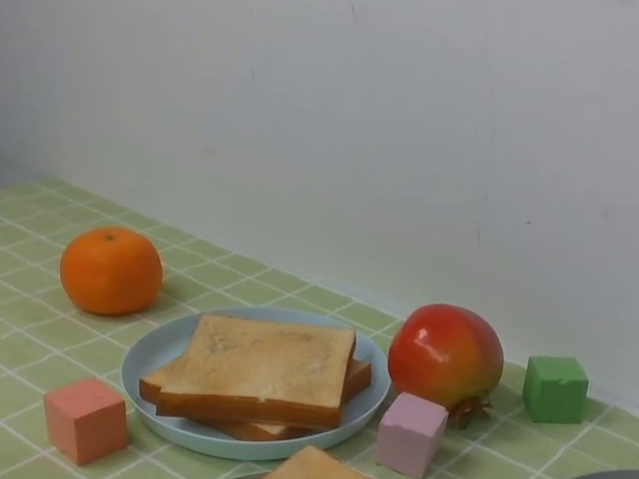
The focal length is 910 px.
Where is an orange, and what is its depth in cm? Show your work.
Location: (111, 265)
Endpoints: (59, 271), (162, 271)
Size in the image = 162 - 59 = 103 px
True size ≈ 7.8 cm
Distance from the camera = focal length × true size / size in the image = 910 × 7.8 / 103 = 68.9 cm
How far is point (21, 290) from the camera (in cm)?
75.4
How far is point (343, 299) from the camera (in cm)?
78.6
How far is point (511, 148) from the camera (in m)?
0.65
